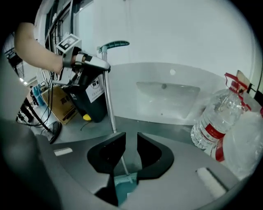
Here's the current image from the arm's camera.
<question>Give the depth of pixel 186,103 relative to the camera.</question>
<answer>Around 14.6 in</answer>
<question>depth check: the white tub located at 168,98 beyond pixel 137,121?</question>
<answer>Nope</answer>
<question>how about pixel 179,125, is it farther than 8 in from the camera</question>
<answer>Yep</answer>
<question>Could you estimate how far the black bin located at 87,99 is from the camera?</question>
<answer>Around 17.6 in</answer>
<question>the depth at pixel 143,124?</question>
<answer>Around 22.9 in</answer>
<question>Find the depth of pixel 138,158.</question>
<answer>Around 13.3 in</answer>
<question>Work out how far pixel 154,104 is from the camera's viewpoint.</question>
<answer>Around 18.4 in</answer>
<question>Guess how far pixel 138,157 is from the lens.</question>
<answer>Around 13.7 in</answer>
